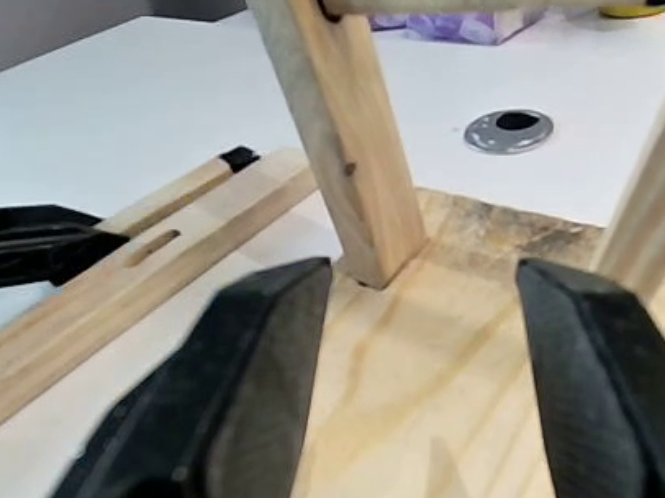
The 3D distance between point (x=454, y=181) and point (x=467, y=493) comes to 8 in.
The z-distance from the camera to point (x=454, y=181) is 12 in.
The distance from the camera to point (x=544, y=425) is 3 in.
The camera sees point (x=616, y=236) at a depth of 5 in.
